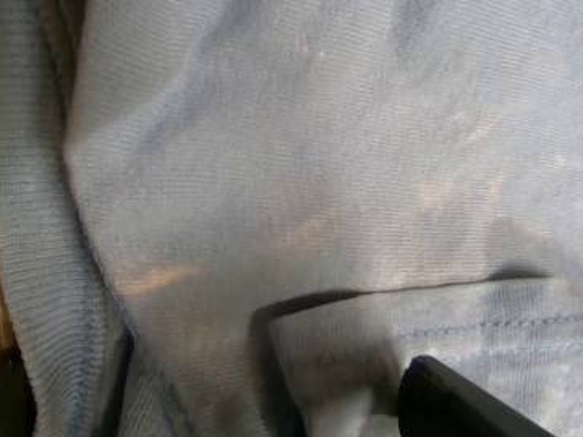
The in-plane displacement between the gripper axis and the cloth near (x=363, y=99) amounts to 0.028 meters to the right and 0.044 meters up.
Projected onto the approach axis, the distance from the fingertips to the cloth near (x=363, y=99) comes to 0.026 meters.
